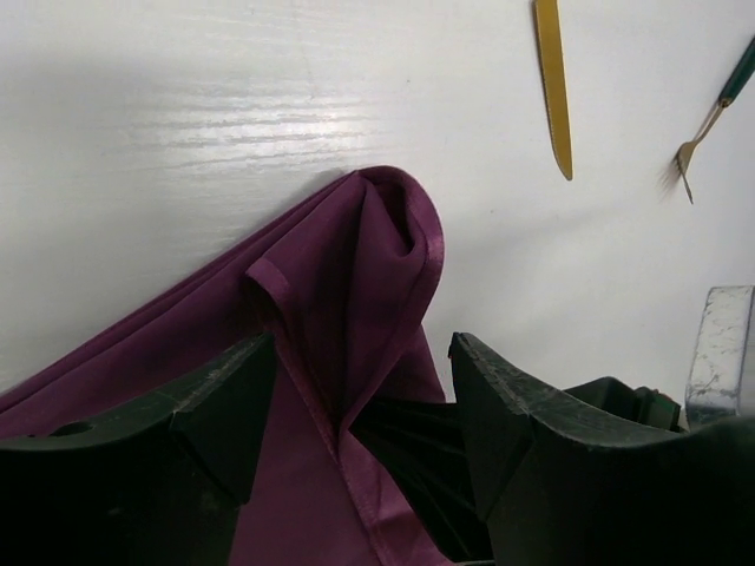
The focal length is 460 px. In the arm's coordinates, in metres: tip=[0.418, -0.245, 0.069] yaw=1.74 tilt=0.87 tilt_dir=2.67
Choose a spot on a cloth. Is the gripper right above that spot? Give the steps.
Cloth: at (339, 276)
Going straight down, the gripper lands at: (303, 310)
Gap right in the picture ≈ 0.018 m
Gap up in the picture ≈ 0.011 m
Picture right, in the arm's axes = (cos(yaw), sin(yaw)) = (cos(1.74), sin(1.74)) = (-0.168, 0.986)
Picture up, in the arm's axes = (-sin(yaw), cos(yaw)) = (-0.986, -0.168)
Move = gap right · picture right + gap up · picture up = 0.018 · (-0.168, 0.986) + 0.011 · (-0.986, -0.168) = (-0.014, 0.016) m
Target = tip + move = (0.418, -0.245) + (-0.014, 0.016) = (0.404, -0.229) m
Length of the move = √((-0.014)² + 0.016²) = 0.021 m
Lined up (within 0.02 m)? 0.021 ≥ 0.02, so no
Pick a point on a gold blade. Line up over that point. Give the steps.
Gold blade: at (559, 111)
Going straight down, the gripper lands at: (303, 310)
Gap right in the picture ≈ 0.172 m
Gap up in the picture ≈ 0.089 m
Picture right, in the arm's axes = (cos(yaw), sin(yaw)) = (cos(1.74), sin(1.74)) = (-0.168, 0.986)
Picture up, in the arm's axes = (-sin(yaw), cos(yaw)) = (-0.986, -0.168)
Move = gap right · picture right + gap up · picture up = 0.172 · (-0.168, 0.986) + 0.089 · (-0.986, -0.168) = (-0.117, 0.155) m
Target = tip + move = (0.418, -0.245) + (-0.117, 0.155) = (0.301, -0.090) m
Length of the move = √((-0.117)² + 0.155²) = 0.194 m
Already lined up (within 0.02 m)? 0.194 ≥ 0.02, so no
